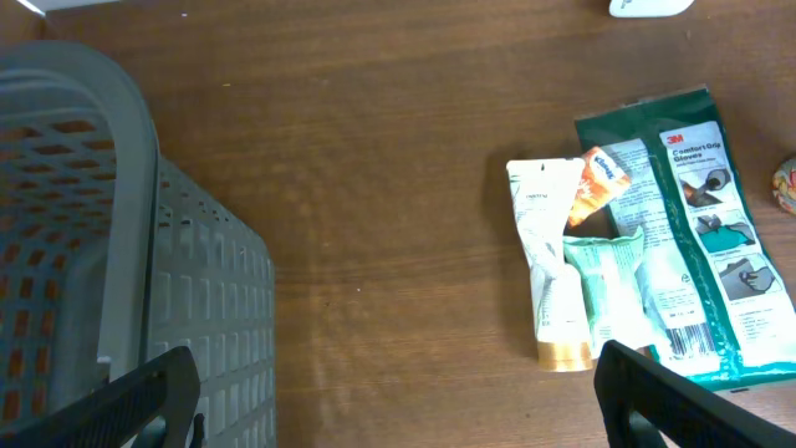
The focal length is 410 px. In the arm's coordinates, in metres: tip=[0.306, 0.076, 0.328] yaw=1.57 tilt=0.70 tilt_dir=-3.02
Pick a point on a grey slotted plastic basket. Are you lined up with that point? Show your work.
Grey slotted plastic basket: pixel (137, 269)
Going straight down, the gripper lands at: (430, 333)
Gap right in the picture ≈ -0.113 m
Gap up in the picture ≈ 0.031 m
Picture right, in the arm's axes = (cos(yaw), sin(yaw)) = (cos(1.57), sin(1.57)) = (0.001, 1.000)
Picture up, in the arm's axes = (-sin(yaw), cos(yaw)) = (-1.000, 0.001)
Move = gap right × picture right + gap up × picture up = -0.113 × (0.001, 1.000) + 0.031 × (-1.000, 0.001) = (-0.031, -0.113) m
Goal = tip + move = (0.306, 0.076) + (-0.031, -0.113) = (0.275, -0.037) m
Length of the move = √((-0.031)² + (-0.113)²) = 0.117 m
Lined up (within 0.02 m)? 0.117 ≥ 0.02, so no
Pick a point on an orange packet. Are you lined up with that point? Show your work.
Orange packet: pixel (603, 186)
Going straight down, the gripper lands at: (430, 333)
Gap right in the picture ≈ 0.179 m
Gap up in the picture ≈ 0.145 m
Picture right, in the arm's axes = (cos(yaw), sin(yaw)) = (cos(1.57), sin(1.57)) = (0.001, 1.000)
Picture up, in the arm's axes = (-sin(yaw), cos(yaw)) = (-1.000, 0.001)
Move = gap right × picture right + gap up × picture up = 0.179 × (0.001, 1.000) + 0.145 × (-1.000, 0.001) = (-0.145, 0.179) m
Goal = tip + move = (0.306, 0.076) + (-0.145, 0.179) = (0.161, 0.255) m
Length of the move = √((-0.145)² + 0.179²) = 0.230 m
Lined up (within 0.02 m)? 0.230 ≥ 0.02, so no
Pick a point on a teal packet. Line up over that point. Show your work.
Teal packet: pixel (712, 285)
Going straight down, the gripper lands at: (430, 333)
Gap right in the picture ≈ 0.275 m
Gap up in the picture ≈ 0.045 m
Picture right, in the arm's axes = (cos(yaw), sin(yaw)) = (cos(1.57), sin(1.57)) = (0.001, 1.000)
Picture up, in the arm's axes = (-sin(yaw), cos(yaw)) = (-1.000, 0.001)
Move = gap right × picture right + gap up × picture up = 0.275 × (0.001, 1.000) + 0.045 × (-1.000, 0.001) = (-0.045, 0.275) m
Goal = tip + move = (0.306, 0.076) + (-0.045, 0.275) = (0.261, 0.351) m
Length of the move = √((-0.045)² + 0.275²) = 0.279 m
Already lined up (within 0.02 m)? 0.279 ≥ 0.02, so no
